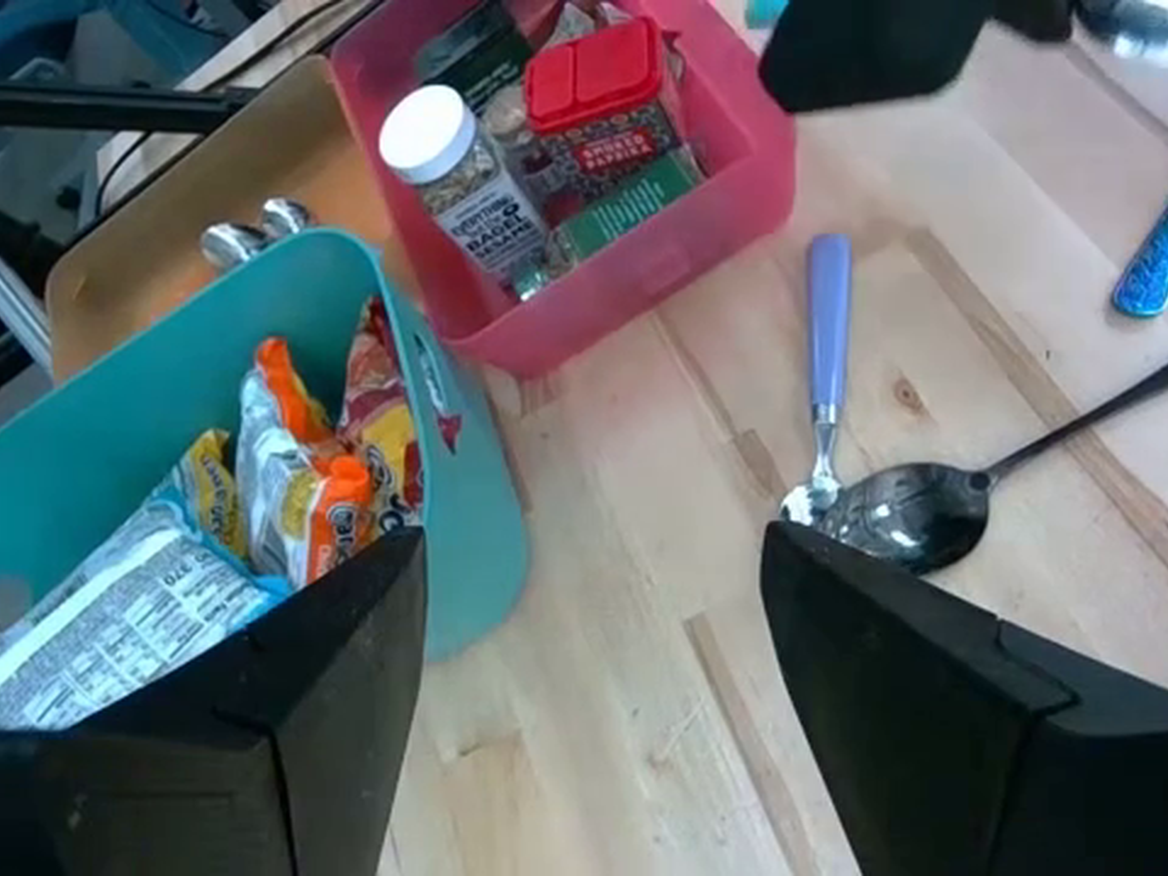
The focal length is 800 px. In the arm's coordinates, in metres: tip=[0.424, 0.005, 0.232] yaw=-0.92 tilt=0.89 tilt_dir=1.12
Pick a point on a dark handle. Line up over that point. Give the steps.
Dark handle: at (1159, 385)
Going straight down, the gripper lands at: (873, 703)
Error right in the picture: about 0.119 m
Error up in the picture: about 0.108 m
Picture right, in the arm's axes = (cos(yaw), sin(yaw)) = (cos(-0.92), sin(-0.92)) = (0.606, -0.796)
Picture up, in the arm's axes = (-sin(yaw), cos(yaw)) = (0.796, 0.606)
Move = error right * picture right + error up * picture up = 0.119 * (0.606, -0.796) + 0.108 * (0.796, 0.606) = (0.158, -0.029) m
Goal = tip + move = (0.424, 0.005) + (0.158, -0.029) = (0.582, -0.024) m
Length of the move = sqrt(0.158^2 + (-0.029)^2) = 0.161 m
Lined up before the move (within 0.02 m)? 0.161 >= 0.02, so no
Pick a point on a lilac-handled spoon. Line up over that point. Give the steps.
Lilac-handled spoon: at (828, 317)
Going straight down, the gripper lands at: (873, 703)
Error right in the picture: about 0.009 m, after correcting for the viewing angle (in raw pixels, the point is left of the landing spot)
Error up in the picture: about 0.163 m
Picture right, in the arm's axes = (cos(yaw), sin(yaw)) = (cos(-0.92), sin(-0.92)) = (0.606, -0.796)
Picture up, in the arm's axes = (-sin(yaw), cos(yaw)) = (0.796, 0.606)
Move = error right * picture right + error up * picture up = 0.009 * (0.606, -0.796) + 0.163 * (0.796, 0.606) = (0.135, 0.092) m
Goal = tip + move = (0.424, 0.005) + (0.135, 0.092) = (0.559, 0.097) m
Length of the move = sqrt(0.135^2 + 0.092^2) = 0.163 m
Lined up before the move (within 0.02 m)? 0.163 >= 0.02, so no
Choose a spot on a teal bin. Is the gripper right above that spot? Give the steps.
Teal bin: at (161, 366)
Going straight down, the gripper lands at: (873, 703)
Error right in the picture: about -0.296 m
Error up in the picture: about 0.165 m
Picture right, in the arm's axes = (cos(yaw), sin(yaw)) = (cos(-0.92), sin(-0.92)) = (0.606, -0.796)
Picture up, in the arm's axes = (-sin(yaw), cos(yaw)) = (0.796, 0.606)
Move = error right * picture right + error up * picture up = -0.296 * (0.606, -0.796) + 0.165 * (0.796, 0.606) = (-0.048, 0.336) m
Goal = tip + move = (0.424, 0.005) + (-0.048, 0.336) = (0.376, 0.341) m
Length of the move = sqrt((-0.048)^2 + 0.336^2) = 0.339 m
Lined up (within 0.02 m)? 0.339 >= 0.02, so no
